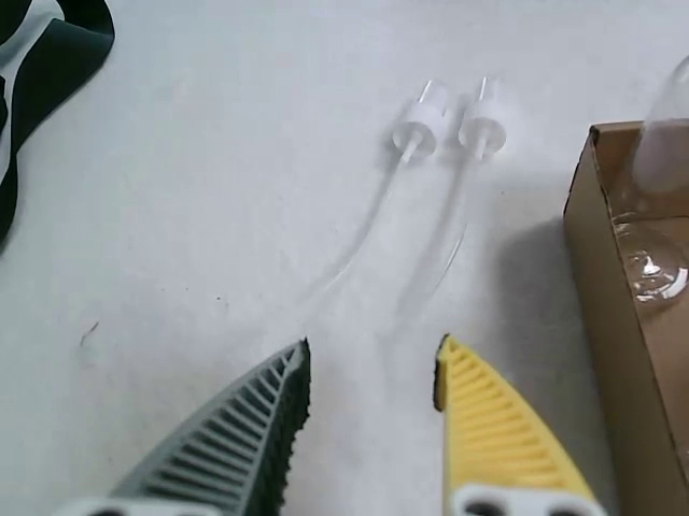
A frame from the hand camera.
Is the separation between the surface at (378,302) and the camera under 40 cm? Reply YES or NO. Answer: YES
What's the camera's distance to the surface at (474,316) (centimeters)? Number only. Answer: 21.0
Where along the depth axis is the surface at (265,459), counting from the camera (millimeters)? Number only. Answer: 90
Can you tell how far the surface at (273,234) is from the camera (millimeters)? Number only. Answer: 251
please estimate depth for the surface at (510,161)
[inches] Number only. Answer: 10.0
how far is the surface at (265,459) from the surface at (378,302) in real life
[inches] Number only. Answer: 5.3
